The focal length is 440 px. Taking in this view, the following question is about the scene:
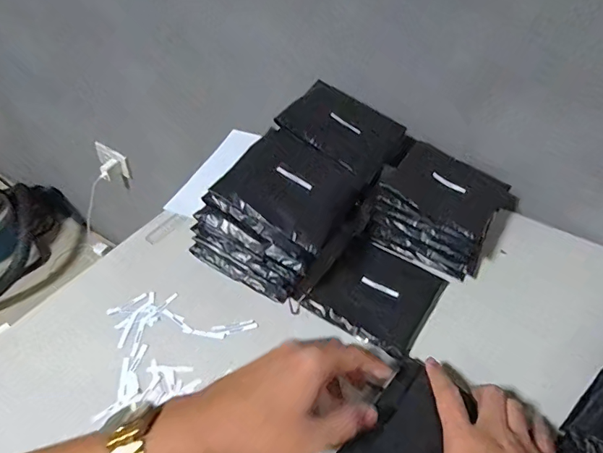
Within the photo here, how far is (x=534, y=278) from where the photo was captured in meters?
0.55

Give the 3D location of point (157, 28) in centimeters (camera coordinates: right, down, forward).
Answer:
(-41.1, -56.3, 124.8)

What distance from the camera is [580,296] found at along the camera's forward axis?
1.756 ft

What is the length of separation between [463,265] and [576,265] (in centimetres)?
16.5

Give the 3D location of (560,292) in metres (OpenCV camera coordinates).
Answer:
(0.318, 0.081, 0.538)

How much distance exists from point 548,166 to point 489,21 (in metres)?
0.21

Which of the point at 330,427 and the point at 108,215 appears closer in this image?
the point at 330,427

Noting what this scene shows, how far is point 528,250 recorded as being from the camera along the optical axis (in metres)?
0.58

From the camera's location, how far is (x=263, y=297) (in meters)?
0.49

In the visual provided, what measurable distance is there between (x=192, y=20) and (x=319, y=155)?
34.51 inches

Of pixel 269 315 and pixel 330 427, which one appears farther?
pixel 269 315

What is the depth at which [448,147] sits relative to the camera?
2.107 ft

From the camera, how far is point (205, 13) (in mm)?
1158

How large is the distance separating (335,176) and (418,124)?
23.5 centimetres

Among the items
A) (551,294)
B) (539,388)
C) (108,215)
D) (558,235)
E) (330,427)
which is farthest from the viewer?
(108,215)

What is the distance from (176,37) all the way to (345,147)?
911 mm

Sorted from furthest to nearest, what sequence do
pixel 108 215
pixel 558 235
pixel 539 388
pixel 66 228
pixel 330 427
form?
pixel 66 228
pixel 108 215
pixel 558 235
pixel 539 388
pixel 330 427

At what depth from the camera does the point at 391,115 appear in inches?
27.37

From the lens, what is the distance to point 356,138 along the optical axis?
0.56 metres

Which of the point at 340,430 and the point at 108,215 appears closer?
the point at 340,430

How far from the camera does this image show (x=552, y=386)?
0.45 m

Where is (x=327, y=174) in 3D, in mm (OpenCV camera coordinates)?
(31, -60, 508)

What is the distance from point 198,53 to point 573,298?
1150 mm
